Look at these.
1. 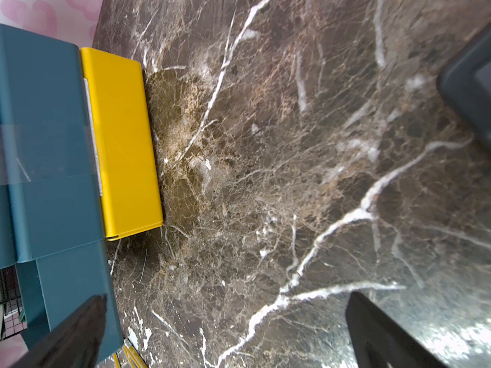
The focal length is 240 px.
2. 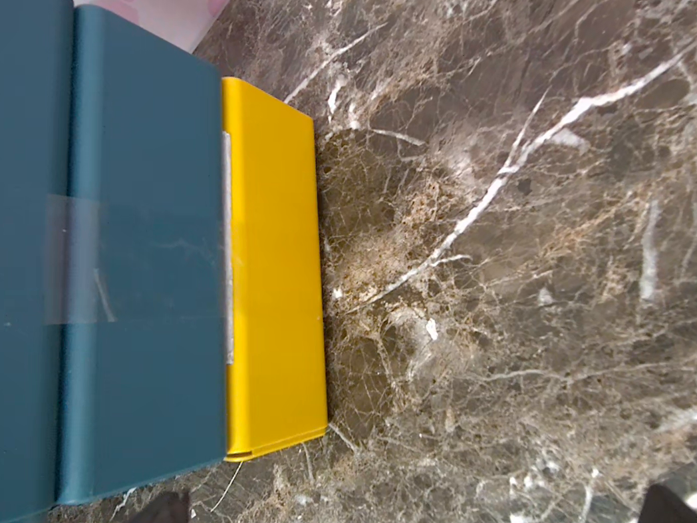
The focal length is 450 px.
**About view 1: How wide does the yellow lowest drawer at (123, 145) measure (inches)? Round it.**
3

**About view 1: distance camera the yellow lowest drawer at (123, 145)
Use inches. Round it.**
11

